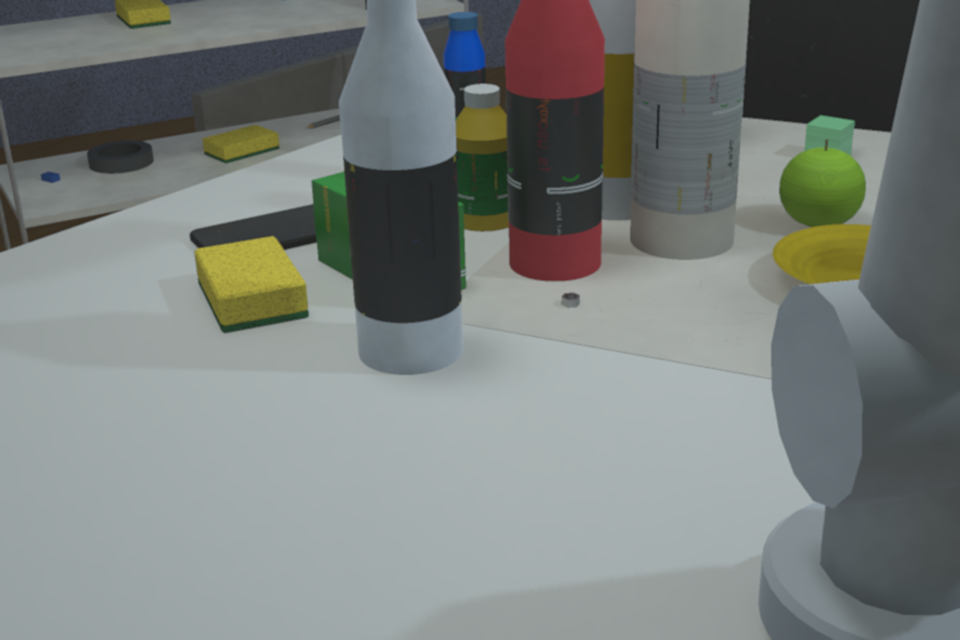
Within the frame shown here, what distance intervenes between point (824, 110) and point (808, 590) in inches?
39.95

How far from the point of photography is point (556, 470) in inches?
30.48

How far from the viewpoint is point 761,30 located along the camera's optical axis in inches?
60.40

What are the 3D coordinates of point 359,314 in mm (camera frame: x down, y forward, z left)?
(-4, 890, 84)

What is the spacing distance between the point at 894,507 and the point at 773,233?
0.56 meters

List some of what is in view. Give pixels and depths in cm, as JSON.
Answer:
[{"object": "nut", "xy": [570, 300], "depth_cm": 97.5}, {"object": "cube", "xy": [830, 131], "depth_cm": 124.6}]

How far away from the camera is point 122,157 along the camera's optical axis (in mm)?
2201

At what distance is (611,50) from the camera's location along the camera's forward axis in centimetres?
107.2

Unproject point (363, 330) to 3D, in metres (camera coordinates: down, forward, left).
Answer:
(0.007, 0.891, 0.081)

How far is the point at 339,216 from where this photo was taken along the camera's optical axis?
3.349 ft

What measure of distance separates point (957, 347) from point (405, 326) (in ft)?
1.40

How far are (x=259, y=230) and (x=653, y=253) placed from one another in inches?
13.49

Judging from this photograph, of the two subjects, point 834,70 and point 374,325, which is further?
point 834,70

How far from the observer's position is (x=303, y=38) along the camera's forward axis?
14.070ft

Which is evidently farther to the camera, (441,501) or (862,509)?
(441,501)

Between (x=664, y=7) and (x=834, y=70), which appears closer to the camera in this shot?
(x=664, y=7)

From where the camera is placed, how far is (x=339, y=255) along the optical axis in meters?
1.04

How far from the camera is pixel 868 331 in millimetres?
534
